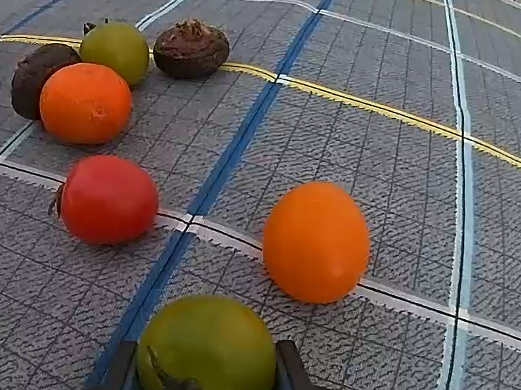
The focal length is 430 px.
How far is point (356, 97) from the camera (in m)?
0.208
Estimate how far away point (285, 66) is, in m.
0.224
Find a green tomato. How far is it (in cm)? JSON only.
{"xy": [208, 361], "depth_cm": 9.7}
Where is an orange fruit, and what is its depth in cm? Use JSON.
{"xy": [316, 241], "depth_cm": 12.2}
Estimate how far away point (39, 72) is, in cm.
17.7
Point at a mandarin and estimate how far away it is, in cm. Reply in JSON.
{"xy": [85, 102], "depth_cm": 16.7}
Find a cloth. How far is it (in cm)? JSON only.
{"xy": [489, 159], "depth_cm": 18.1}
